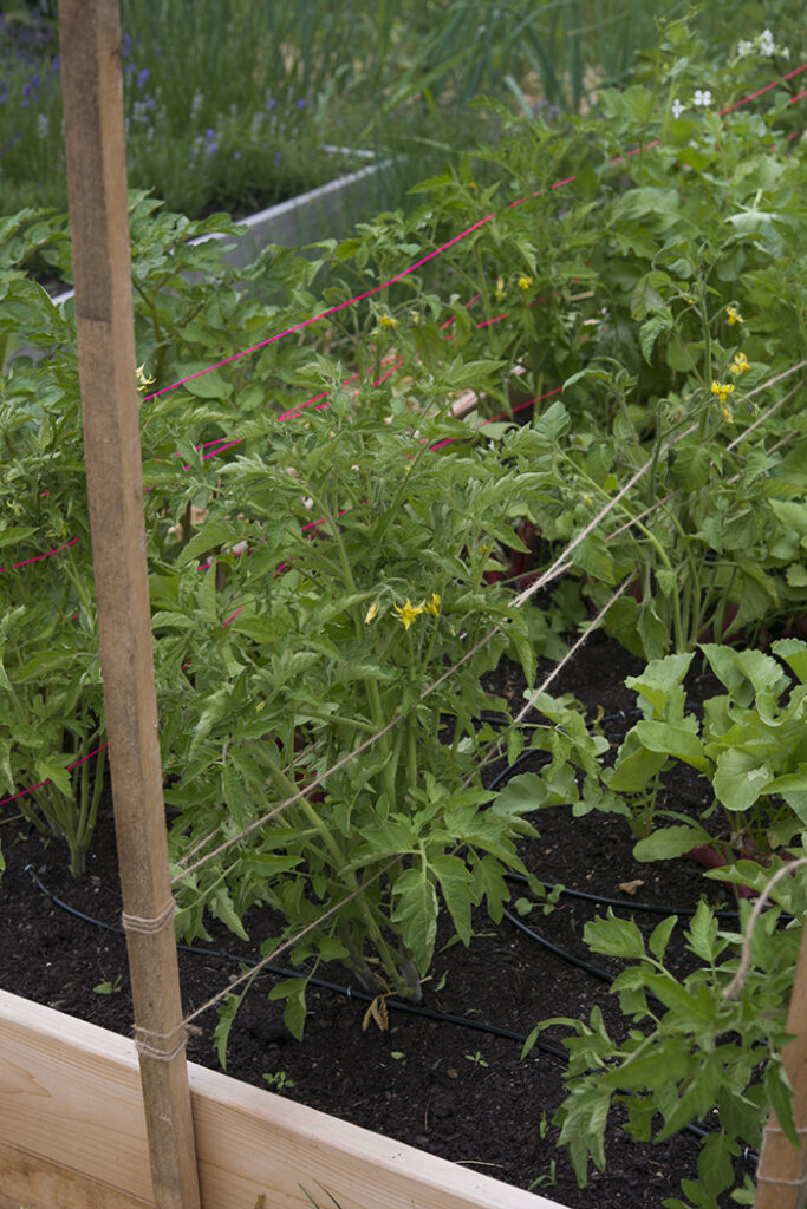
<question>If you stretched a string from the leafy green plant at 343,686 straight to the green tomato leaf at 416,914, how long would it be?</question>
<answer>~0.25 metres</answer>
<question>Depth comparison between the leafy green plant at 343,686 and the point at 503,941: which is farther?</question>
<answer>Probably the point at 503,941.</answer>
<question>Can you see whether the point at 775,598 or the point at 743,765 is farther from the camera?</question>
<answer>The point at 775,598 is further.</answer>
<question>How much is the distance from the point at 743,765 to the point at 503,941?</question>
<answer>approx 0.42 metres</answer>
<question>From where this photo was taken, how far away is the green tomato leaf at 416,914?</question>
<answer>Depth: 1.84 metres.</answer>
